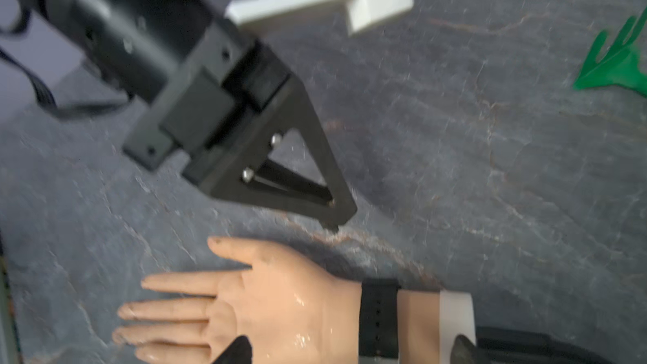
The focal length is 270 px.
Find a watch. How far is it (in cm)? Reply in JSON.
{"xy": [380, 360], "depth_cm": 14.2}
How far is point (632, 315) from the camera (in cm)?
17.5
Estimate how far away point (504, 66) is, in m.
0.270
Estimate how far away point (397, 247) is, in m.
0.222
